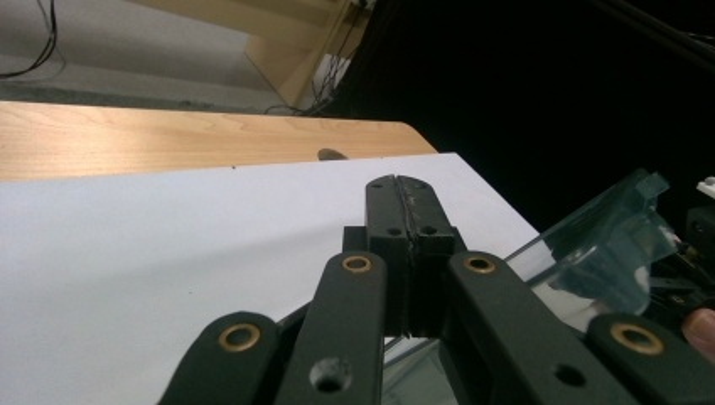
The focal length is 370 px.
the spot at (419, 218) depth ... 9.3 cm
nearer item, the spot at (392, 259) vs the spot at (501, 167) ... The spot at (392, 259)
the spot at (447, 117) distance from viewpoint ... 116.4 cm
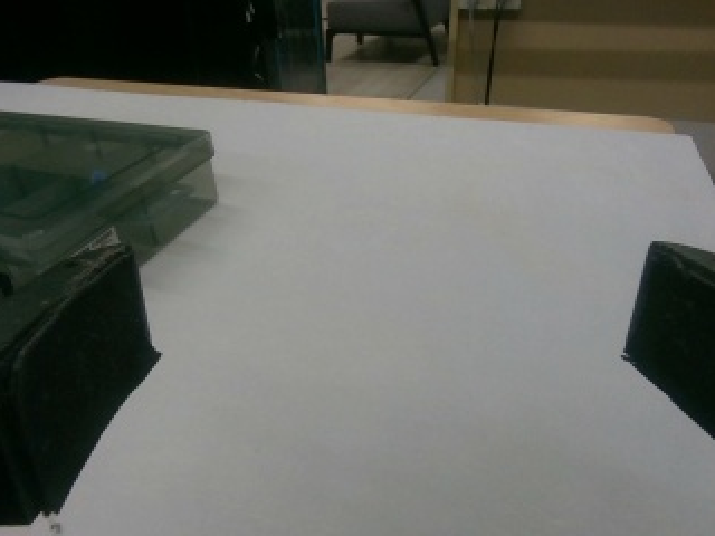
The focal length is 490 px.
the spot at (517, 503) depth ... 14.5 cm
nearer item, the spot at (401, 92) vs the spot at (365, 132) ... The spot at (365, 132)
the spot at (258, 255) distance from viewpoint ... 26.7 cm
